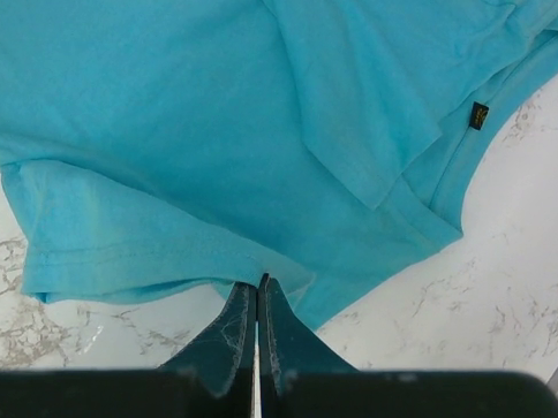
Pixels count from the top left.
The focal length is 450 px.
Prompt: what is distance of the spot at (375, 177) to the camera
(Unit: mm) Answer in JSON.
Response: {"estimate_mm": 295}

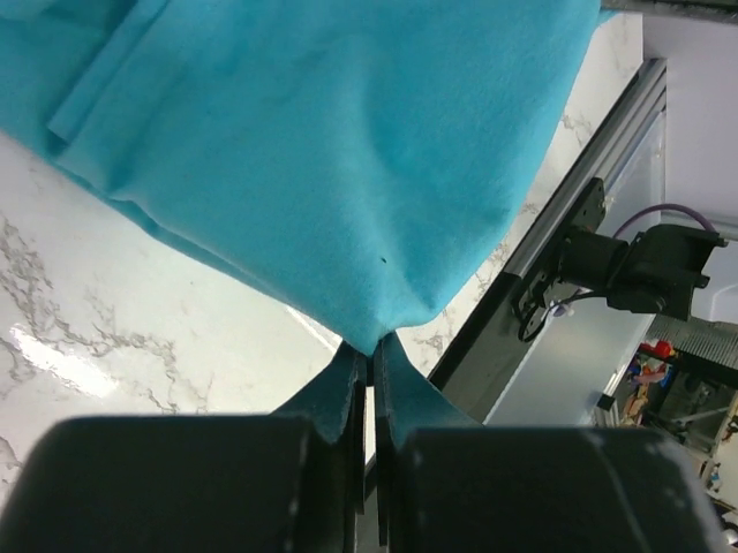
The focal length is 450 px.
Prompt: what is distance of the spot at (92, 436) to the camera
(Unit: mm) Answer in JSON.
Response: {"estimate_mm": 33}

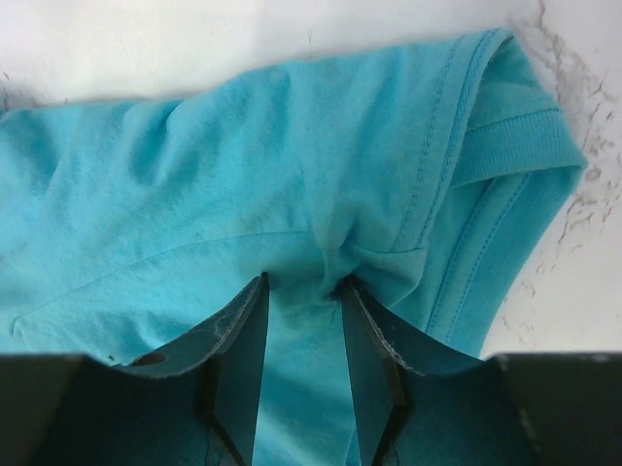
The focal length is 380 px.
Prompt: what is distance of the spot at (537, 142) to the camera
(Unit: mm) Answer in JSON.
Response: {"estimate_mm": 112}

